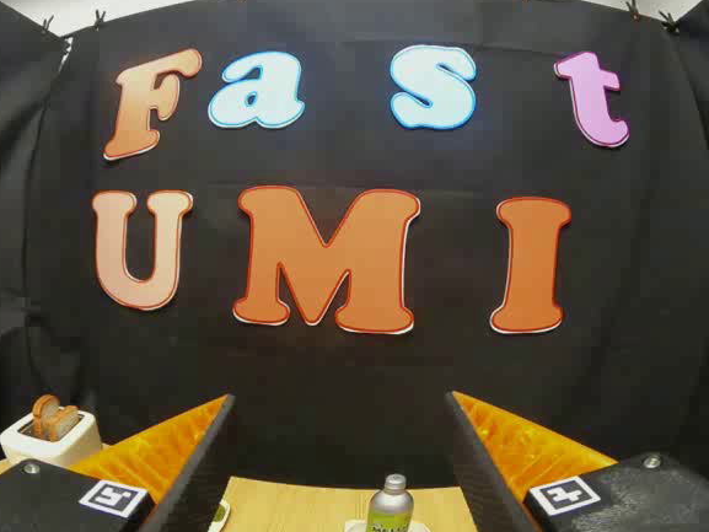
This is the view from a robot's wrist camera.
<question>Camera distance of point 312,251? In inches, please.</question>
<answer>30.2</answer>
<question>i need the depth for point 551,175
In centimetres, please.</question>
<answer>73.9</answer>
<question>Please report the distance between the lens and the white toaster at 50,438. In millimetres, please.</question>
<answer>442</answer>
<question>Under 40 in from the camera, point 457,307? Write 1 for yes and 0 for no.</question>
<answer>1</answer>
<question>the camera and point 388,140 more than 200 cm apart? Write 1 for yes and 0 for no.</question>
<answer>0</answer>
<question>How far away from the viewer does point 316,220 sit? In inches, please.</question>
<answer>30.3</answer>
